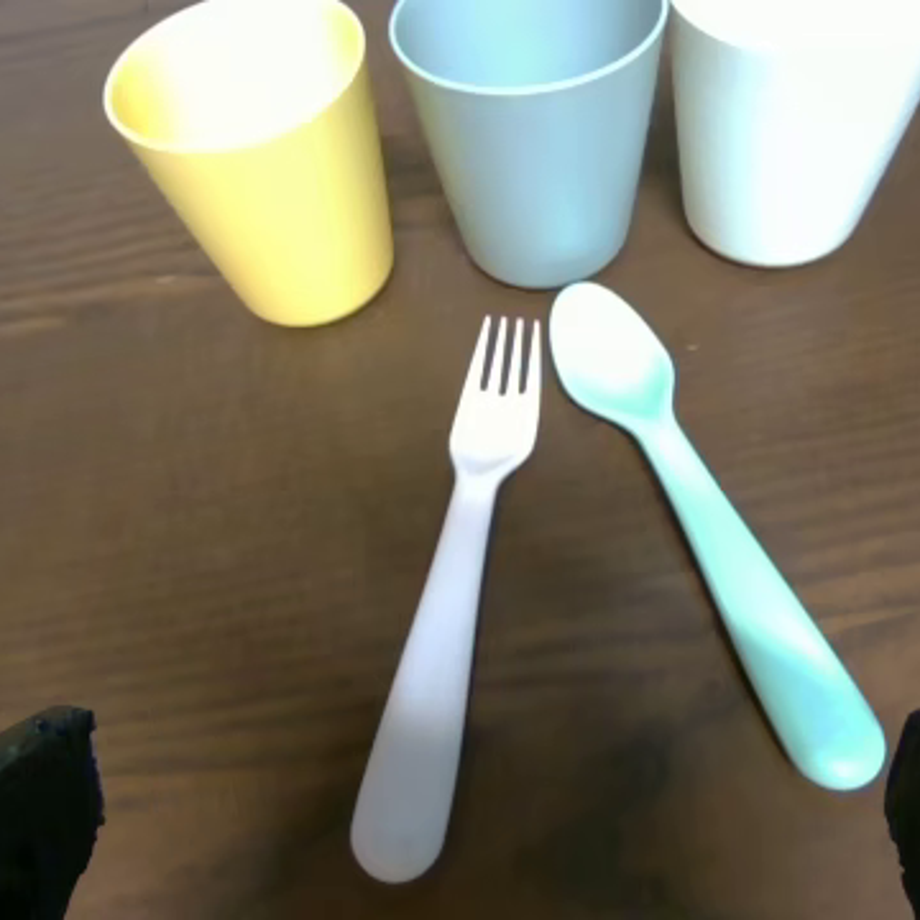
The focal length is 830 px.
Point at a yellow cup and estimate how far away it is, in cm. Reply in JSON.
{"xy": [238, 100], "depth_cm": 26.7}
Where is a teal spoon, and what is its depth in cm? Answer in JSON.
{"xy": [614, 366], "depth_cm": 25.3}
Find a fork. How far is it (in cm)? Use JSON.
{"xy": [405, 801], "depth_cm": 19.5}
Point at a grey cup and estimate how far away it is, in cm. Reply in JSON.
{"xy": [558, 111], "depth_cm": 21.6}
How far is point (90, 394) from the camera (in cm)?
28.5
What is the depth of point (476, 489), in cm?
24.1
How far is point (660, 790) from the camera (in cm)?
19.3
